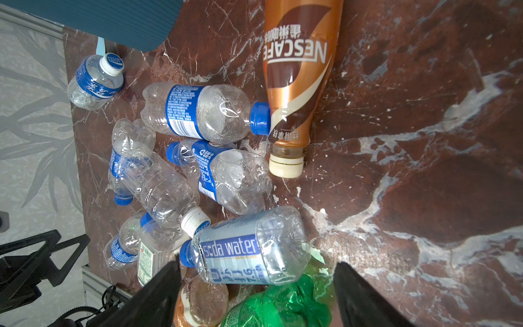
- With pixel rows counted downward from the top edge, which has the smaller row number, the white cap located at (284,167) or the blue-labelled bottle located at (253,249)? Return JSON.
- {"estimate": "the white cap"}
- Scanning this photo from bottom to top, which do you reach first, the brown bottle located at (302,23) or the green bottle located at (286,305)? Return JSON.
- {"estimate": "the green bottle"}
